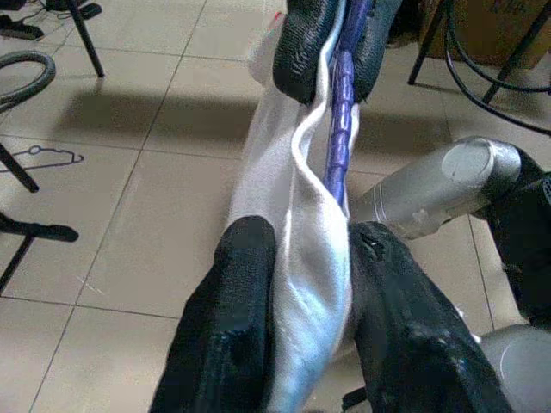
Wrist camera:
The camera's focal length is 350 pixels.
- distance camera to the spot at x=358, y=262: 72 mm
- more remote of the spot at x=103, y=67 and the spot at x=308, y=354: The spot at x=103, y=67
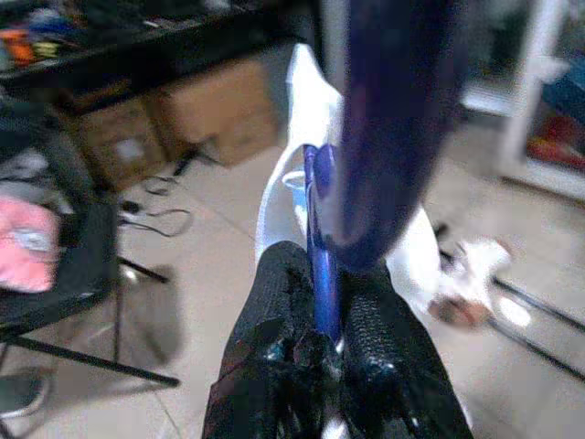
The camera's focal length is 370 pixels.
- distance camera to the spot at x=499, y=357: 885 mm
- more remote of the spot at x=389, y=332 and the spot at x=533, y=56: The spot at x=533, y=56
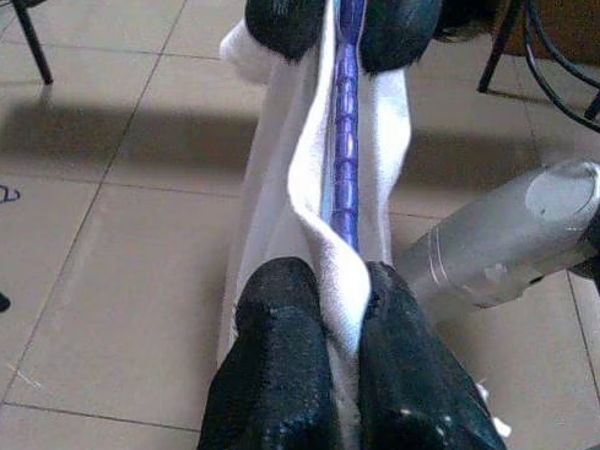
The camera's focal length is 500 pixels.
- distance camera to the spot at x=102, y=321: 992 mm
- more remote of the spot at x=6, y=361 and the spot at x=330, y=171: The spot at x=6, y=361
